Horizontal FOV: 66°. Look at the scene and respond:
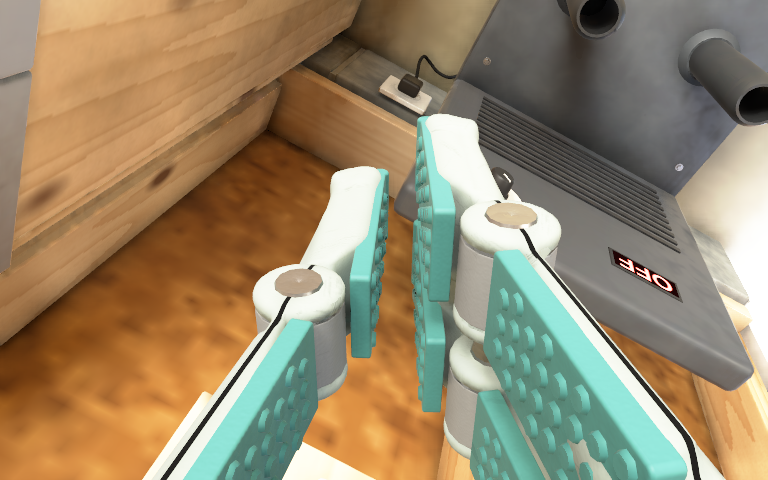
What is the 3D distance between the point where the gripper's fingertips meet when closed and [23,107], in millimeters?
292

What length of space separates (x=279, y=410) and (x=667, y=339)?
594 millimetres

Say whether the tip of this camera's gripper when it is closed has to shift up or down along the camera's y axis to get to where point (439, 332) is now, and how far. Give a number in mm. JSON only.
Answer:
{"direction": "down", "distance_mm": 18}

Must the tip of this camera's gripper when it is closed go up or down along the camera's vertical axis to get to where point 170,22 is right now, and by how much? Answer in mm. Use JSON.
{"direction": "up", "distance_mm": 167}

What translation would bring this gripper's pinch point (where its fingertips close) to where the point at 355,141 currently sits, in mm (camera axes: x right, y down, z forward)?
(-51, -162, 847)

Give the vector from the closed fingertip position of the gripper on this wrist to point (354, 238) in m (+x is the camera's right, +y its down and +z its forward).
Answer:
(-0.009, 0.001, -0.022)

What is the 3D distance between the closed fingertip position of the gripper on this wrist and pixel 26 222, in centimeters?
37.5

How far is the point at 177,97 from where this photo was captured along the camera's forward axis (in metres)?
0.541

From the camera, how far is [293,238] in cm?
80.8

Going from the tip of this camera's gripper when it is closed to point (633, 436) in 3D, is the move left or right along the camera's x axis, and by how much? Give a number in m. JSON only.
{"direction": "right", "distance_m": 0.019}

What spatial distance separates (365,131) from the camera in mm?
965

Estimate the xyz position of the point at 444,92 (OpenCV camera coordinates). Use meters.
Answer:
(0.116, -0.282, 1.132)

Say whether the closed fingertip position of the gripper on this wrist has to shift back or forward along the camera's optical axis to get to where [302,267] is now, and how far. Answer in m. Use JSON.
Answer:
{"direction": "back", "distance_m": 0.031}

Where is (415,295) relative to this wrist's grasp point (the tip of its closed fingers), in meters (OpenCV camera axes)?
(0.003, 0.014, 0.004)

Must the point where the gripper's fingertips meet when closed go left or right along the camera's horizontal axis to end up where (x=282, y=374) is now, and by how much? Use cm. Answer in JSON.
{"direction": "left", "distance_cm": 1.7}

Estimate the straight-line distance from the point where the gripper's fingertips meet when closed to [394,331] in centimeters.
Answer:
63.1

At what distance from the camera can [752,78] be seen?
63.8 cm

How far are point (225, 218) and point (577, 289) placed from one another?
0.451 meters

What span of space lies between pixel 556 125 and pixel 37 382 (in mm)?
769

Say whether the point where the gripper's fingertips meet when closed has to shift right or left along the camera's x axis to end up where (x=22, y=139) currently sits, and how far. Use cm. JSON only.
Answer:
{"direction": "left", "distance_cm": 21.2}
